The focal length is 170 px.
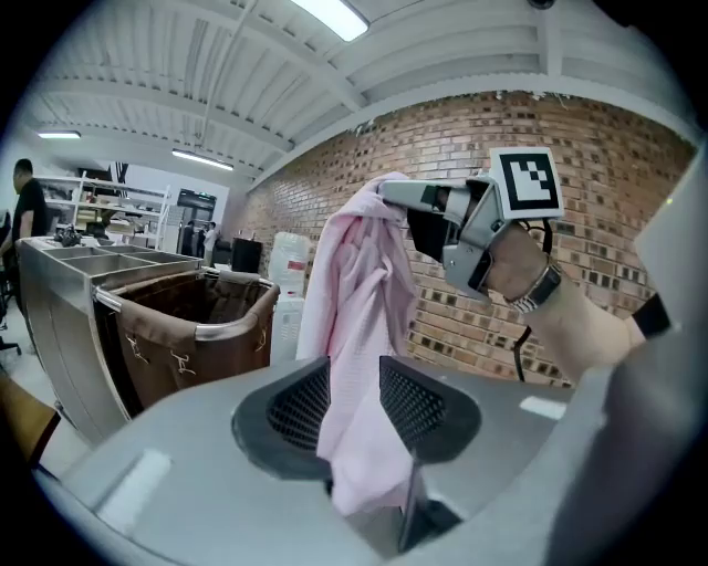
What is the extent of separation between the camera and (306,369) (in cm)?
7.5

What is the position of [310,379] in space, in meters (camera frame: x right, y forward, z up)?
(-0.022, 0.073, -0.050)

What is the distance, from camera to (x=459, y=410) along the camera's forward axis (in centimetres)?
4.3

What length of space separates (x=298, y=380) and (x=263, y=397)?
0.060 feet

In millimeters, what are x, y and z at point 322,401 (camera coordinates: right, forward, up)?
(-19, 83, -72)

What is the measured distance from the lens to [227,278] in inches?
19.91

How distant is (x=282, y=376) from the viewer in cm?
6.4

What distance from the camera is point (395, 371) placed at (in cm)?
8.3

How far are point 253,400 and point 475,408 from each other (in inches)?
2.92

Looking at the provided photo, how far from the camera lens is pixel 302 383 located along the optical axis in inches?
2.64

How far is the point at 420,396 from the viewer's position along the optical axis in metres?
0.062

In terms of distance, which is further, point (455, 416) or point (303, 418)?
point (303, 418)

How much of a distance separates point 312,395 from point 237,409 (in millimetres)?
43

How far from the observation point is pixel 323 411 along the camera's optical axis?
84 millimetres

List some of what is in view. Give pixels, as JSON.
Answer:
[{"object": "cloth", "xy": [360, 333]}, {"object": "person", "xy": [24, 205]}]

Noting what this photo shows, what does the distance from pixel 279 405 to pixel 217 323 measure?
64.1 cm
